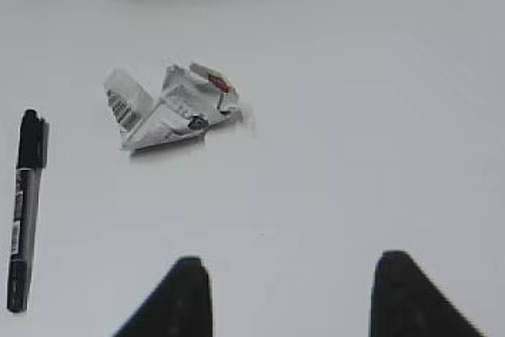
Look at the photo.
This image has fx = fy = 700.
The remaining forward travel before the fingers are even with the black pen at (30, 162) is 11.5 in.
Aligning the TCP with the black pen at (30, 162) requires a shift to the left.
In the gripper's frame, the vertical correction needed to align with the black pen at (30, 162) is 3.9 in down.
